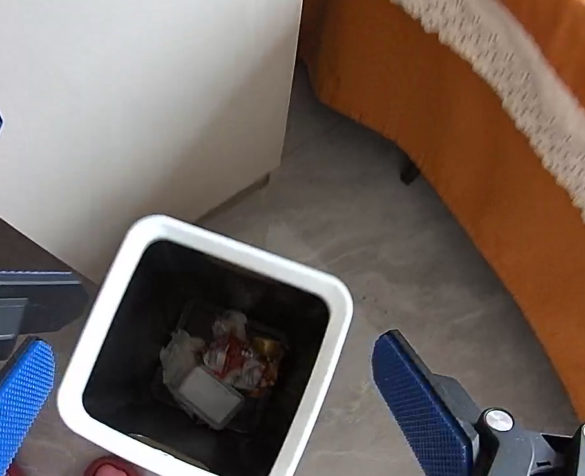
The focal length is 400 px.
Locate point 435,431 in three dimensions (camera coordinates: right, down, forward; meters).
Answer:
(0.034, 0.043, 0.078)

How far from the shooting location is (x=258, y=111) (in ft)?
1.403

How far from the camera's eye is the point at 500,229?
48.5cm

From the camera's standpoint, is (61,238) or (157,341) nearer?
(61,238)

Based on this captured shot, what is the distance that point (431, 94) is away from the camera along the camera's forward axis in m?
0.445

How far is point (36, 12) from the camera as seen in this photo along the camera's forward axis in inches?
6.24

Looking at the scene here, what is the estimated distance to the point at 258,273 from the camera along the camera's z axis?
34.0 centimetres

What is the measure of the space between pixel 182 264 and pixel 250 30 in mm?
241

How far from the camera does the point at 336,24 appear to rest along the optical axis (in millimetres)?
476

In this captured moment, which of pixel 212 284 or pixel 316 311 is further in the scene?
pixel 212 284

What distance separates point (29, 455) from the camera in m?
0.478

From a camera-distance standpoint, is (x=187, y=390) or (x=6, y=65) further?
(x=187, y=390)

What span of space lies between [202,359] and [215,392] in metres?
0.058

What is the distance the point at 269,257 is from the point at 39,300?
0.870 ft

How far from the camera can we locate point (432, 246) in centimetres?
68.6

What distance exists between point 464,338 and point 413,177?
0.999ft

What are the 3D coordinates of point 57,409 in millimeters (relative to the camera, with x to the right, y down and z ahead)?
(-369, 287, 517)

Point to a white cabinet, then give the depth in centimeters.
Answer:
(84, 33), 19.6 centimeters
